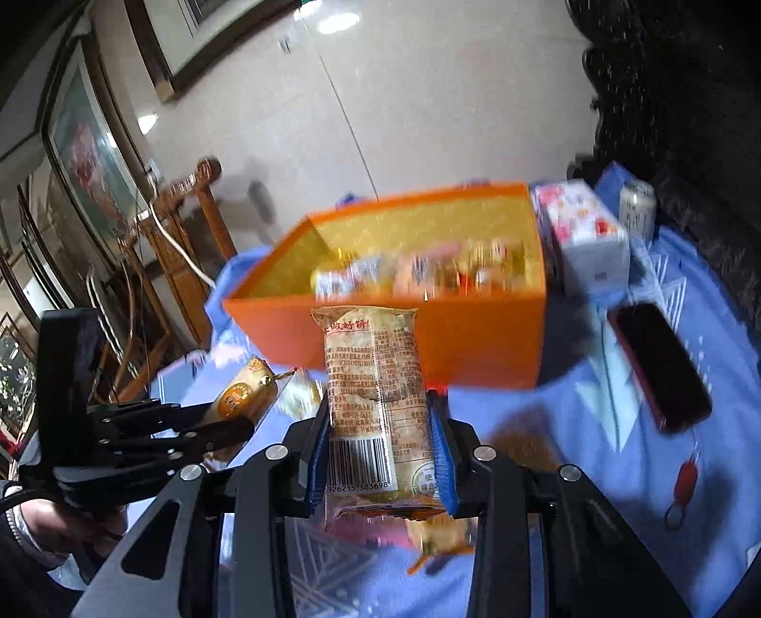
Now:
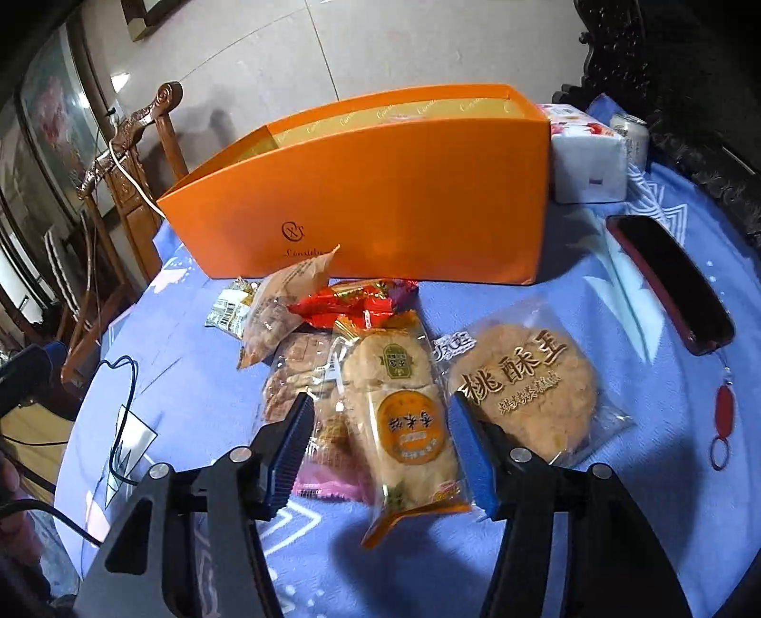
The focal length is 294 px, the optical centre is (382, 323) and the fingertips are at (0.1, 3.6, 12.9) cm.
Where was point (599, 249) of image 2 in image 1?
[593, 352]
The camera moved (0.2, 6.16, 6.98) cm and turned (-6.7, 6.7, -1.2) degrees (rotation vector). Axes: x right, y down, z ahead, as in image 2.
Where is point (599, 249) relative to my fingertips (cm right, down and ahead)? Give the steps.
Match in image 1: (593, 352)
Lens distortion: too large to triangulate
Depth ≈ 17.7 cm
Right of the camera ≈ 16.8 cm
Down from the camera ≈ -5.7 cm
From the fingertips = (right, down, depth) - fingertips = (16.8, -5.7, 17.7) - (0.1, 3.6, 12.9) = (16.7, -9.3, 4.8) cm
Is that point where the fingertips would close? no
